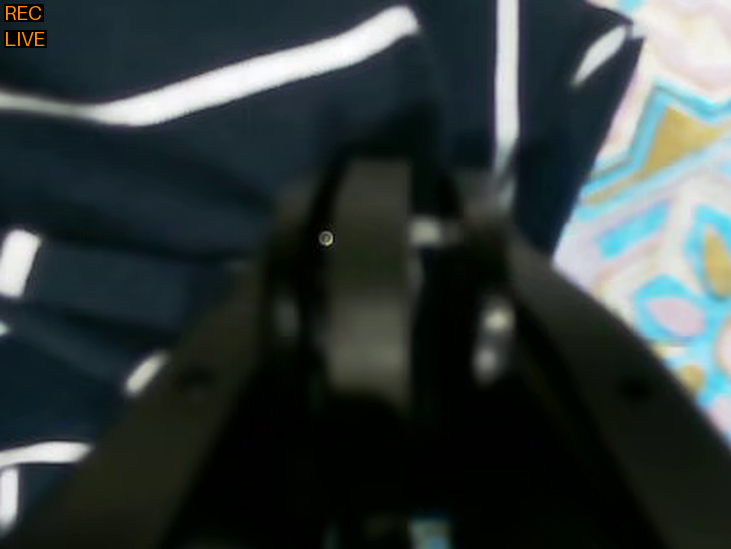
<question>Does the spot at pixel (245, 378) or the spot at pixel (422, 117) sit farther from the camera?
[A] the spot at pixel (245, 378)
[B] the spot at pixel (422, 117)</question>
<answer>B</answer>
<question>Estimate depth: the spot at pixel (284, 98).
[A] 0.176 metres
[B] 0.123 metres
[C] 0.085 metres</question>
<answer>A</answer>
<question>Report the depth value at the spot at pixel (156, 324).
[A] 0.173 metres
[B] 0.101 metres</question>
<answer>A</answer>
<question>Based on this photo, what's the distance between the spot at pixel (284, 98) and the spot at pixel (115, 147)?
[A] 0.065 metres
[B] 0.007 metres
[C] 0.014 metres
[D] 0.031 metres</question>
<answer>D</answer>
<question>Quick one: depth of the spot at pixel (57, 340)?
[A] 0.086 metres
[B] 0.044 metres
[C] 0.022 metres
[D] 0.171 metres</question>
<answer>D</answer>
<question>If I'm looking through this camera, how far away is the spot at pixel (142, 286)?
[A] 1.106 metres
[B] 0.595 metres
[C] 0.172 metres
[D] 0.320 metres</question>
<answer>C</answer>
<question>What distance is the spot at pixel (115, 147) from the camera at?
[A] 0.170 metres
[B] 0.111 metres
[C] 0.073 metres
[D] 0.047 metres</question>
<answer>A</answer>
